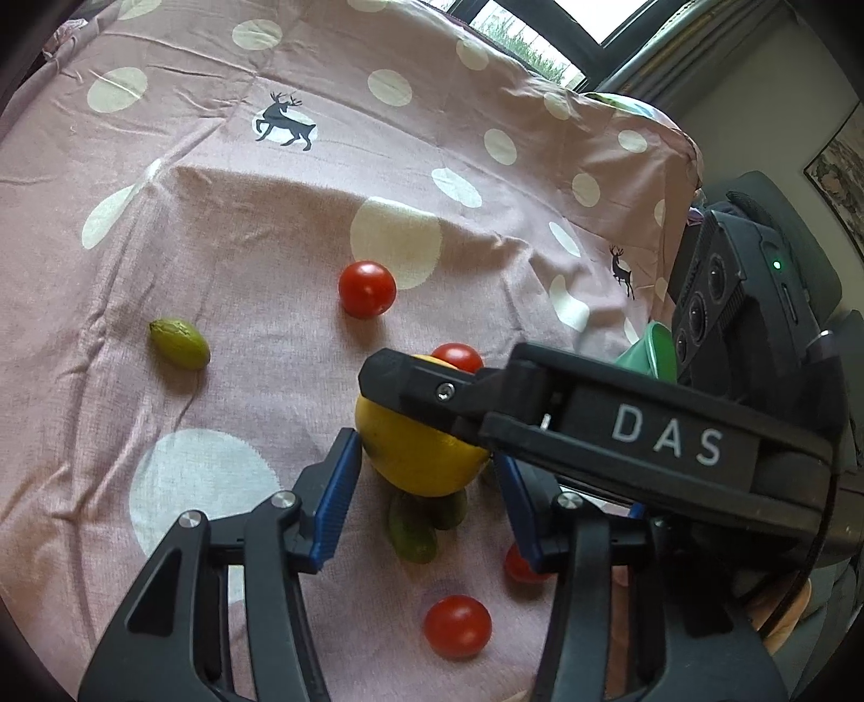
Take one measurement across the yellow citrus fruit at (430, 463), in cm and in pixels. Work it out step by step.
Physical size ≈ 4.4 cm
Opposite edges: (359, 433), (470, 481)
Size in pixels = √((470 − 359)² + (481 − 433)²) = 121 px
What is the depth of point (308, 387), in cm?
14.7
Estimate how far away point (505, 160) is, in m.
0.449
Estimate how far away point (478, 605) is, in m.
0.110
